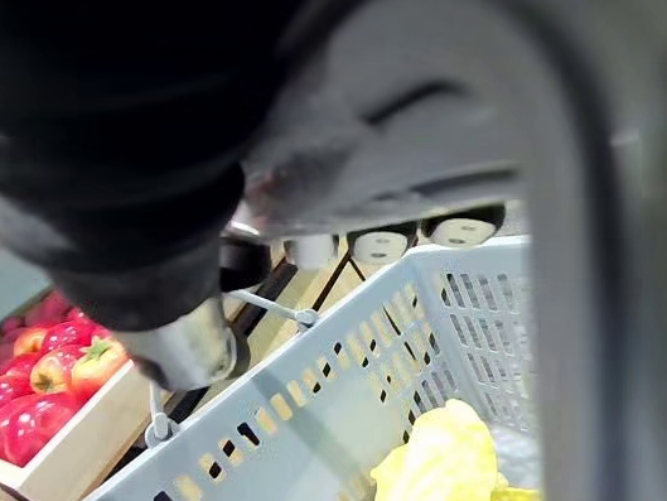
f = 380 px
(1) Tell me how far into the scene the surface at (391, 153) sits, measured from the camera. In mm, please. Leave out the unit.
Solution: 66
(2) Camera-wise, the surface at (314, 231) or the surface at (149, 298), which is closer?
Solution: surface at (149, 298)
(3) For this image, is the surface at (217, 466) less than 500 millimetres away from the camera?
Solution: Yes.
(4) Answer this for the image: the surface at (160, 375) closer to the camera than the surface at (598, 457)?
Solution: No.
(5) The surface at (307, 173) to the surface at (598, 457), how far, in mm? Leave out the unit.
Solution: 65
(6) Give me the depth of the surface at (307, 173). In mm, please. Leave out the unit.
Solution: 72
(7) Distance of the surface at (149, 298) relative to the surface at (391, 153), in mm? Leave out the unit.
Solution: 48
